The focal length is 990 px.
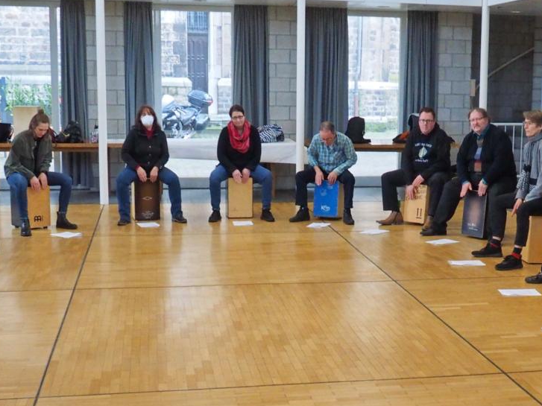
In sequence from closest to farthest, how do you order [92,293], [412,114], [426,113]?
[92,293] → [426,113] → [412,114]

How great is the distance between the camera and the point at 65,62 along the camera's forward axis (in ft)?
42.6

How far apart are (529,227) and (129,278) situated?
3171 mm

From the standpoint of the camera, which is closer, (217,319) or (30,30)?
(217,319)

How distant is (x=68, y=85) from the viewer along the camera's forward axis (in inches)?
512

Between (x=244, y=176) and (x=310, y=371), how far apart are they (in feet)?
17.6

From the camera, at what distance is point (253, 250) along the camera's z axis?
8.47 m

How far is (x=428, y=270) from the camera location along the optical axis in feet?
25.0

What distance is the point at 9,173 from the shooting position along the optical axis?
31.4 feet

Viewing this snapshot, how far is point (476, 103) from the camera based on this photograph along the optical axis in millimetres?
13639

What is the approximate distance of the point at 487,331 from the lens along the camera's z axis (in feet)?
18.7

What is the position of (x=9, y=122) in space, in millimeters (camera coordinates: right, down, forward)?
(-3360, -1028, 13233)

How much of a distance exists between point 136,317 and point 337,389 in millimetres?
1880

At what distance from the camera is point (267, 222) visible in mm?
10245

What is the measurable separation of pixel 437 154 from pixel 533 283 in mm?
2755

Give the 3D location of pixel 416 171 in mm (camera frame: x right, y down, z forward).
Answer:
(1449, -313, 9814)

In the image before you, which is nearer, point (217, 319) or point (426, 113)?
point (217, 319)

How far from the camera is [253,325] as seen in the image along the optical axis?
5918mm

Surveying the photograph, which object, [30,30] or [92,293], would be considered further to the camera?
[30,30]

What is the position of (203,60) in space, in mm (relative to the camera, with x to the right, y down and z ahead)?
(-891, -1892, 13468)

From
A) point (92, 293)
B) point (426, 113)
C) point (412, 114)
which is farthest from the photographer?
point (412, 114)

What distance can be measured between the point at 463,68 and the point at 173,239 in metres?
6.27

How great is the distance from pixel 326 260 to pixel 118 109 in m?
5.97
